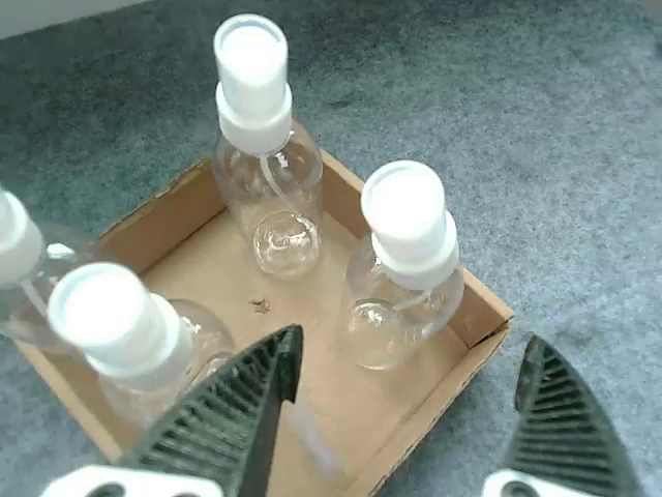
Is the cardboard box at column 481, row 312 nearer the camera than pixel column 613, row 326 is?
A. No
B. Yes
B. Yes
